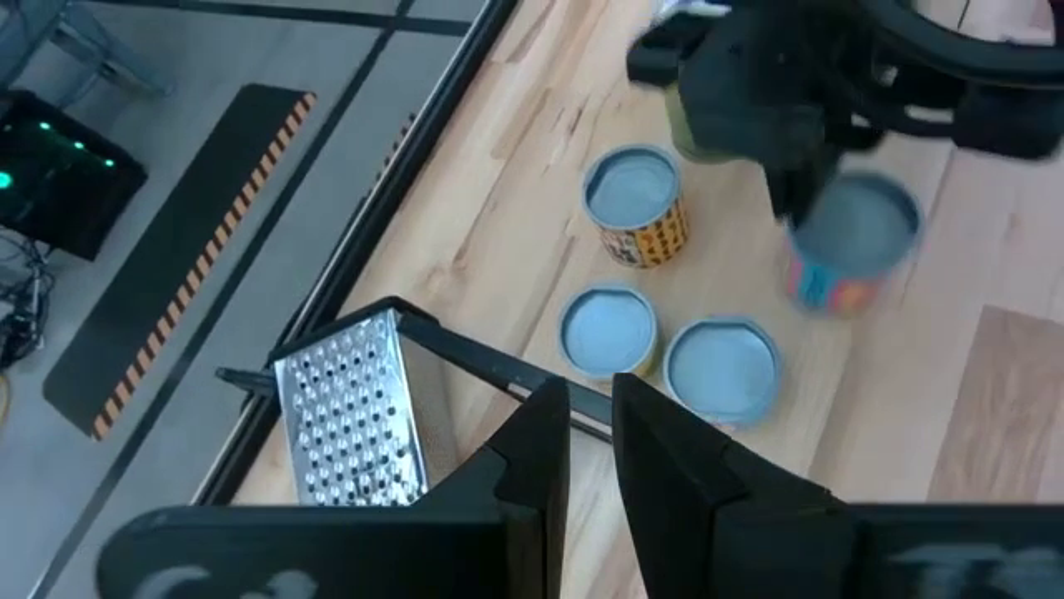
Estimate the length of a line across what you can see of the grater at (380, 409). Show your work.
Physical span: about 12.7 cm
Edge pixels: (284, 427), (446, 397)
Apparent span = sqrt((446 - 284)^2 + (427 - 397)^2) = 165 px
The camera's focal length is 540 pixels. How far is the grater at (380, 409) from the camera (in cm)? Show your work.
Depth = focal length * physical span / apparent span = 540 * 12.7 / 165 = 41.6 cm
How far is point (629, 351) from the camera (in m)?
0.339
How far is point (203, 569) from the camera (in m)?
0.036
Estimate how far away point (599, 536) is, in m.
0.370
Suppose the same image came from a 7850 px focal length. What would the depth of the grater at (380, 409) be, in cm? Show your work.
Depth = focal length * physical span / apparent span = 7850 * 12.7 / 165 = 604.2 cm
